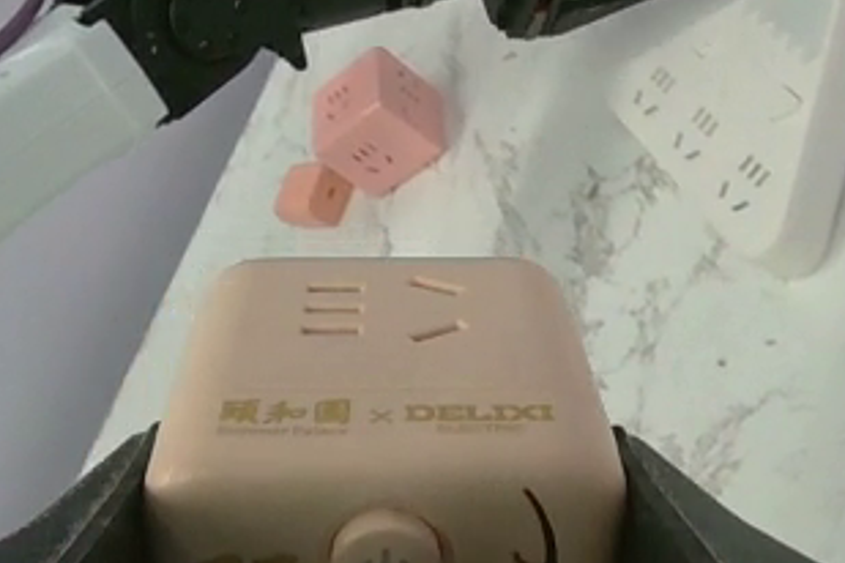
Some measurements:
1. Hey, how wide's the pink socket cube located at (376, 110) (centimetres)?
8.2 cm
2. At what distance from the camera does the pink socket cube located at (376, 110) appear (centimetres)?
63.2 cm
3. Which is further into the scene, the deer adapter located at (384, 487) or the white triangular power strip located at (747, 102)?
the white triangular power strip
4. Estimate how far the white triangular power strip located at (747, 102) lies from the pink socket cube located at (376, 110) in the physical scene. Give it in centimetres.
24.2 cm
